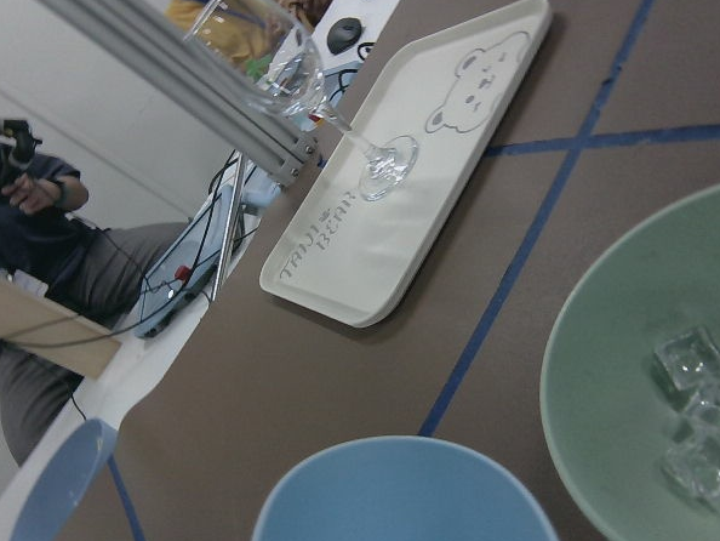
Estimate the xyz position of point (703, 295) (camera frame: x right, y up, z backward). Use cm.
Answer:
(13.6, -1.0, -22.4)

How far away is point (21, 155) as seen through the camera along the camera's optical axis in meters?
1.113

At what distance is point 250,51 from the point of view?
419 millimetres

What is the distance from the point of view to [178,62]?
1.892 feet

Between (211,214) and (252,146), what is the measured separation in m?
0.484

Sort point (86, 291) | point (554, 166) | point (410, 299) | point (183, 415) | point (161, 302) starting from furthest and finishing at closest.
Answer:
point (86, 291), point (161, 302), point (183, 415), point (410, 299), point (554, 166)

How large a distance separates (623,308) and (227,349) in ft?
1.352

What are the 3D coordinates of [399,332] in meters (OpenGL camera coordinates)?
(0.027, -0.042, -0.380)

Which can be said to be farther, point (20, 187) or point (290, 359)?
point (20, 187)

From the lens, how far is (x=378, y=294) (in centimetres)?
41.9

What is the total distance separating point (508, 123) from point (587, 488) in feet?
0.988

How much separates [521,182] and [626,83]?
86 millimetres

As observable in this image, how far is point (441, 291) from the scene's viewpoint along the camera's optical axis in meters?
0.372

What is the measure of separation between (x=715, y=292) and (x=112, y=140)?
2482 mm

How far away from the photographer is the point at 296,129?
656 millimetres

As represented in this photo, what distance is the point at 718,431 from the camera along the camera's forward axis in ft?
0.672

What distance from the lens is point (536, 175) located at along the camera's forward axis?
36.7cm

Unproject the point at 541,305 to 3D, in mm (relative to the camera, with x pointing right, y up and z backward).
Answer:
(98, -19, -307)

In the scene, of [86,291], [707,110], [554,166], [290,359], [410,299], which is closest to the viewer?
[707,110]

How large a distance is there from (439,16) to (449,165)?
0.266 metres

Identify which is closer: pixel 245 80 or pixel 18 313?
pixel 245 80

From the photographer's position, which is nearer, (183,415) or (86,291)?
(183,415)

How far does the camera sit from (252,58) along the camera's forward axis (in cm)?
42.1
